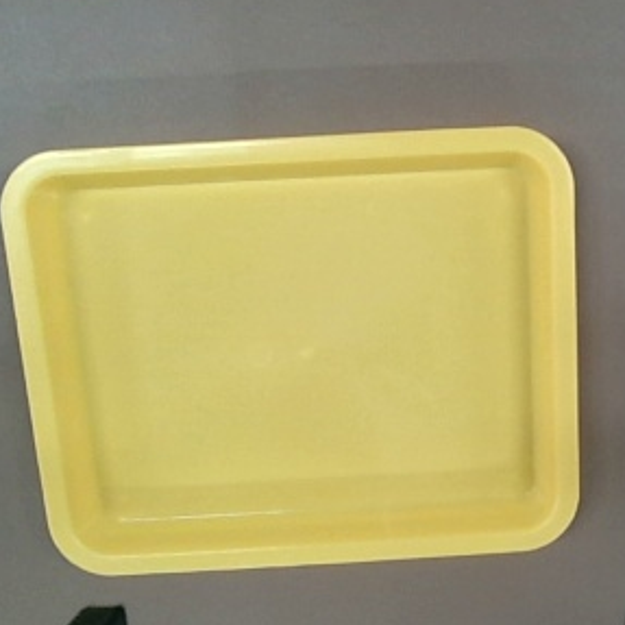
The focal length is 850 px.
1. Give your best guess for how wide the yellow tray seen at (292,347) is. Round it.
0.34 m
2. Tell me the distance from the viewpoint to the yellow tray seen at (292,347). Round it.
0.53 m
